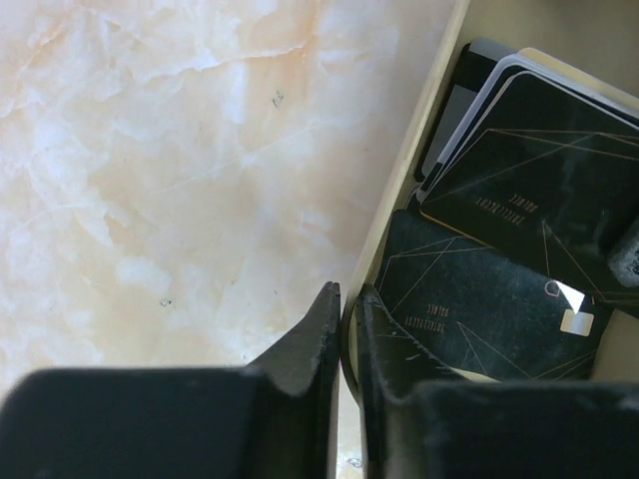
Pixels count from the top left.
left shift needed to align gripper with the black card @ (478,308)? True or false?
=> false
